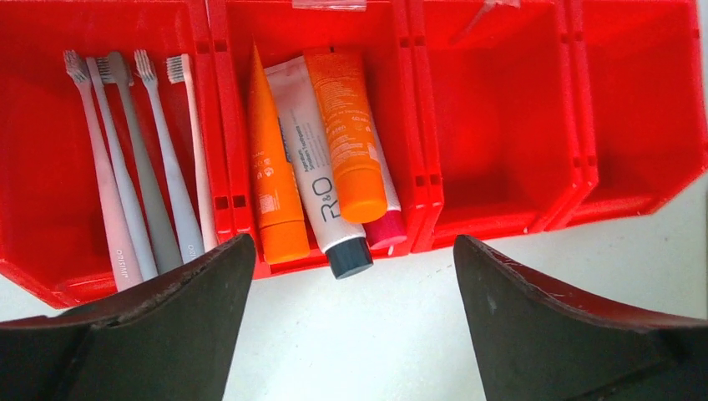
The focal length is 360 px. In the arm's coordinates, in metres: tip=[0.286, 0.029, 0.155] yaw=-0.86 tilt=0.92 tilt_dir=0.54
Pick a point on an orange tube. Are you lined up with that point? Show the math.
Orange tube: at (335, 68)
Going straight down, the gripper lands at: (327, 234)
Offset right in the image: about 0.010 m
Offset up in the image: about 0.117 m
Image right, in the arm's axes = (cos(yaw), sin(yaw)) = (cos(-0.86), sin(-0.86)) = (0.652, -0.758)
Image up, in the arm's axes = (-sin(yaw), cos(yaw)) = (0.758, 0.652)
Move = offset right * image right + offset up * image up = 0.010 * (0.652, -0.758) + 0.117 * (0.758, 0.652) = (0.095, 0.069) m
Target = tip + move = (0.286, 0.029) + (0.095, 0.069) = (0.381, 0.098) m
Distance to move = sqrt(0.095^2 + 0.069^2) = 0.117 m
Lined up (within 0.02 m)? 0.117 >= 0.02, so no
